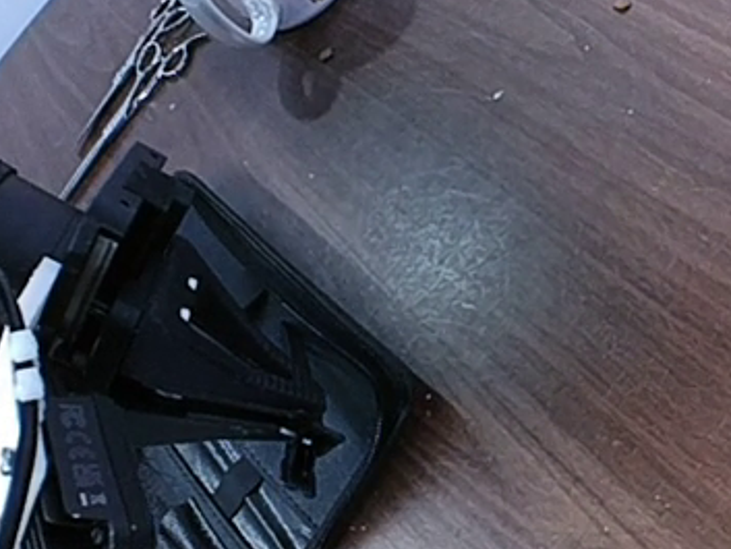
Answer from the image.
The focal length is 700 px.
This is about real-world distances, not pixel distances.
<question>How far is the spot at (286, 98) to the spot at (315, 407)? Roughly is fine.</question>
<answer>Approx. 250 mm.</answer>
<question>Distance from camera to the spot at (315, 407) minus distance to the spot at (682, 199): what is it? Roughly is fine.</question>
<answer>Approx. -46 mm.</answer>
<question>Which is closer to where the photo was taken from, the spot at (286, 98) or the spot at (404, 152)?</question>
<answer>The spot at (404, 152).</answer>
